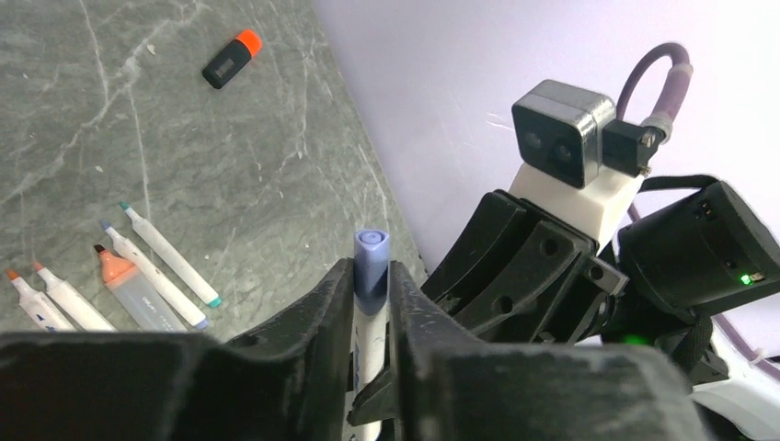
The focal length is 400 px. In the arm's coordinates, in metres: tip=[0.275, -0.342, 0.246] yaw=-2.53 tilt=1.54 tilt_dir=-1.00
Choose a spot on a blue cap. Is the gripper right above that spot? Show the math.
Blue cap: at (372, 239)
Spot straight below the gripper: (89, 367)
Error right in the image ≈ -0.015 m, ignoring height (the point only appears right of the landing spot because of the viewpoint)
Error up in the image ≈ 0.001 m
Image right, in the arm's axes = (cos(yaw), sin(yaw)) = (cos(-2.53), sin(-2.53)) = (-0.819, -0.574)
Image up, in the arm's axes = (-sin(yaw), cos(yaw)) = (0.574, -0.819)
Move = error right × image right + error up × image up = -0.015 × (-0.819, -0.574) + 0.001 × (0.574, -0.819) = (0.013, 0.008) m
Goal = tip + move = (0.275, -0.342) + (0.013, 0.008) = (0.288, -0.334) m
Distance to move = √(0.013² + 0.008²) = 0.015 m
Lined up (within 0.02 m)? 0.015 < 0.02, so yes
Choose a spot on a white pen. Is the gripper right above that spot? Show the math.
White pen: at (125, 248)
Spot straight below the gripper: (89, 367)
Error right in the image ≈ -0.015 m, ignoring height (the point only appears right of the landing spot because of the viewpoint)
Error up in the image ≈ 0.081 m
Image right, in the arm's axes = (cos(yaw), sin(yaw)) = (cos(-2.53), sin(-2.53)) = (-0.819, -0.574)
Image up, in the arm's axes = (-sin(yaw), cos(yaw)) = (0.574, -0.819)
Move = error right × image right + error up × image up = -0.015 × (-0.819, -0.574) + 0.081 × (0.574, -0.819) = (0.059, -0.058) m
Goal = tip + move = (0.275, -0.342) + (0.059, -0.058) = (0.334, -0.400) m
Distance to move = √(0.059² + (-0.058)²) = 0.083 m
Lined up (within 0.02 m)? 0.083 ≥ 0.02, so no
